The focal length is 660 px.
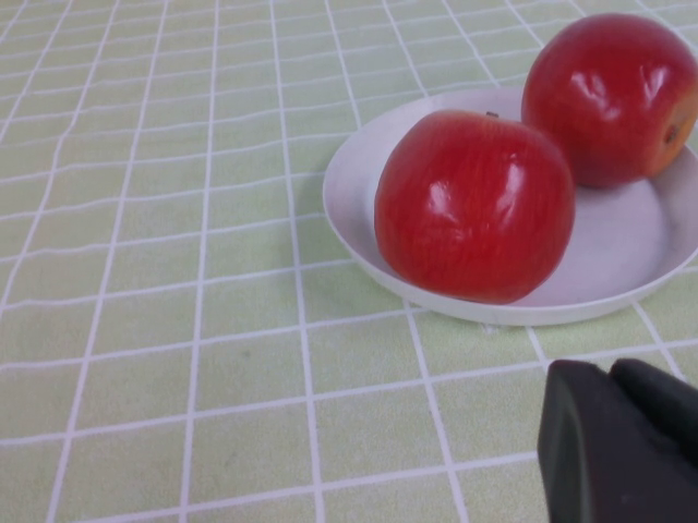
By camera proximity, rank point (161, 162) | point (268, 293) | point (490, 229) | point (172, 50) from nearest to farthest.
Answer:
point (490, 229), point (268, 293), point (161, 162), point (172, 50)

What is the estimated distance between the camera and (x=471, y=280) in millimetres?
254

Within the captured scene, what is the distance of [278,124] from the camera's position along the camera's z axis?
0.428 meters

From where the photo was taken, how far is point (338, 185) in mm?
342

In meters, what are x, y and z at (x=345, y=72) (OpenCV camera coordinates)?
(0.000, -0.143, 0.475)

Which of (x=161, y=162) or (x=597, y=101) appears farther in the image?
(x=161, y=162)

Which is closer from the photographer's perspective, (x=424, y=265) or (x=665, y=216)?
(x=424, y=265)

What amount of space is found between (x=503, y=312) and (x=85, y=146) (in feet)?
0.989

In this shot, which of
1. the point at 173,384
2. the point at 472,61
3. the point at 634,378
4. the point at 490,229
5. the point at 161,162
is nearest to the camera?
the point at 634,378

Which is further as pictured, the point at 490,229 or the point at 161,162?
the point at 161,162

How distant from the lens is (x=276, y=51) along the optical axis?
0.512 meters

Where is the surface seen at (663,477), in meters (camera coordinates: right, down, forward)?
(0.034, 0.022, 0.071)

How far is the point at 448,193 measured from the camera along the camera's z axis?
246 mm

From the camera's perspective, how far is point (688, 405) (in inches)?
3.62

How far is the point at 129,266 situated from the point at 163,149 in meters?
0.111

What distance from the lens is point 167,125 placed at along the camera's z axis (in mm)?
441

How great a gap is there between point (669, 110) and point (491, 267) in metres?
0.117

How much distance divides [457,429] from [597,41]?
7.24 inches

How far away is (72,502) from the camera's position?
240 mm

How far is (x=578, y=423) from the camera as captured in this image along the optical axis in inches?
3.36

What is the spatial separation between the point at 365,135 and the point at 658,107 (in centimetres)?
14.8

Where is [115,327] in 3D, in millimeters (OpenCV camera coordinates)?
(-106, 26, 305)

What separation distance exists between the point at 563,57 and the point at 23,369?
279 millimetres
